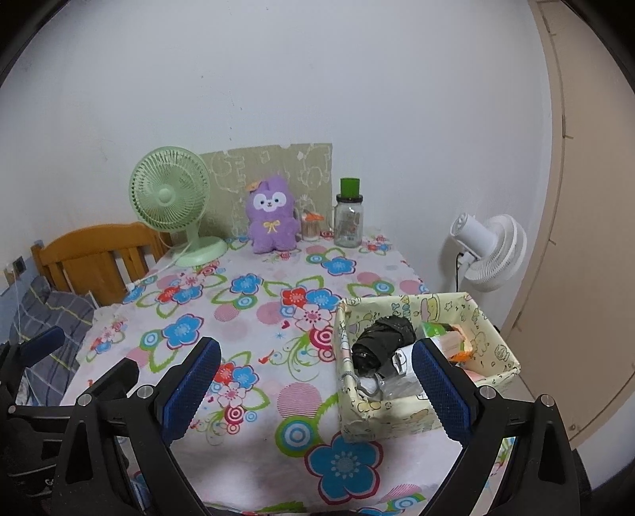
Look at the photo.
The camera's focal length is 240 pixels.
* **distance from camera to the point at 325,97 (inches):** 23.0
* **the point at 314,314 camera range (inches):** 17.1
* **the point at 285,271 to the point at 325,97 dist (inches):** 20.5
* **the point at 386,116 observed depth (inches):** 24.4
